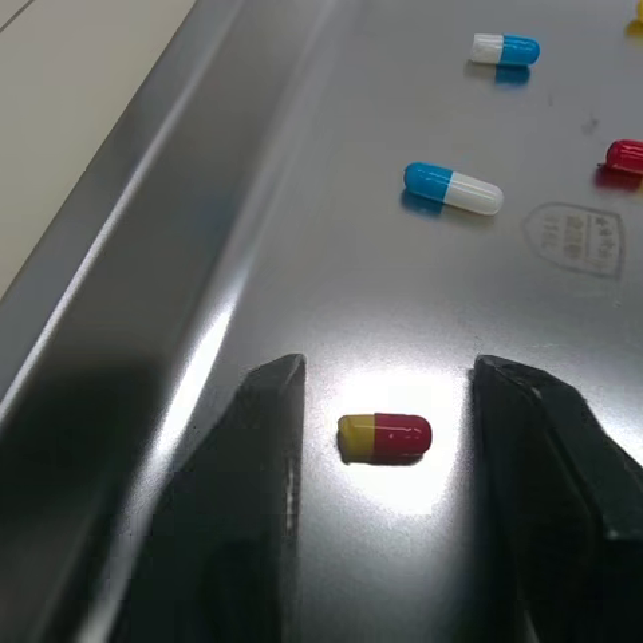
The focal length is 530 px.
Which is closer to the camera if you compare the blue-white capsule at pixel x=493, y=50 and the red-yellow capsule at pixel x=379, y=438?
The red-yellow capsule
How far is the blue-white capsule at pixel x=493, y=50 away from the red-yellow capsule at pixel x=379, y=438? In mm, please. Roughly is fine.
Roughly 115 mm
